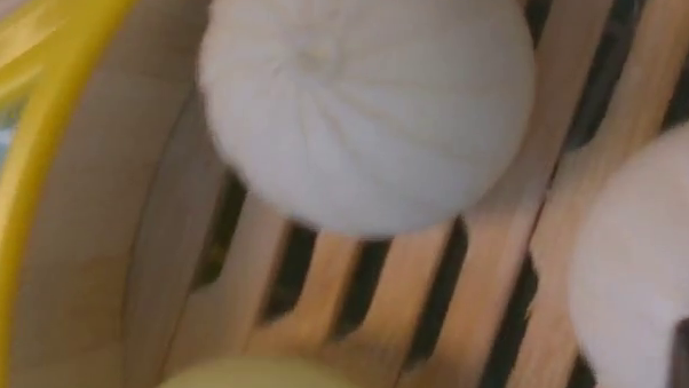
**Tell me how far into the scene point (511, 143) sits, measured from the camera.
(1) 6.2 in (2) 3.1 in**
(1) 6.2 in

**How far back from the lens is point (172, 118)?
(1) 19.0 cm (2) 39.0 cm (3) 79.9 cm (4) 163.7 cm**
(1) 19.0 cm

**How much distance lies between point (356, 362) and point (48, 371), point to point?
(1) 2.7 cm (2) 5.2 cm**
(2) 5.2 cm

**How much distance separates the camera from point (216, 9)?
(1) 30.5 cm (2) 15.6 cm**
(2) 15.6 cm

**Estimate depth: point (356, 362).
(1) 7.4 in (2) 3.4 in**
(1) 7.4 in

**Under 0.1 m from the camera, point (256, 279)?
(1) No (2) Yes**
(1) No

